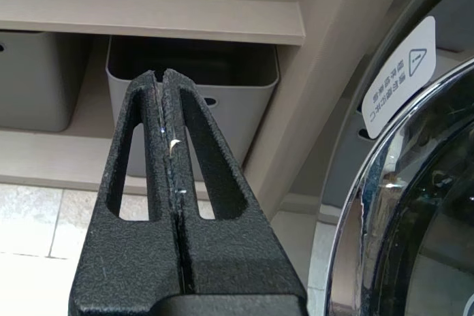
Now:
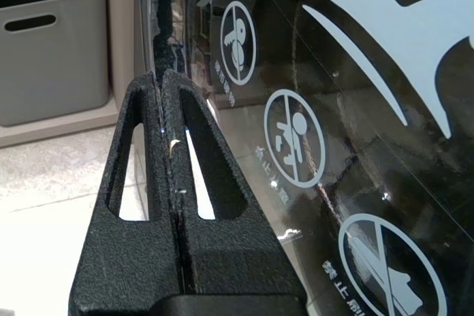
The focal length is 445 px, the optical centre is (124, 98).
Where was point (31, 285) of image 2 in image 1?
out of view
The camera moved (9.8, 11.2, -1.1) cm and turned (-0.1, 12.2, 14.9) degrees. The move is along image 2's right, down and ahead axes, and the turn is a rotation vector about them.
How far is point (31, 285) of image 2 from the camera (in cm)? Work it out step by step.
In image 1: out of view, so can't triangulate
Depth by eye ≈ 72.5 cm
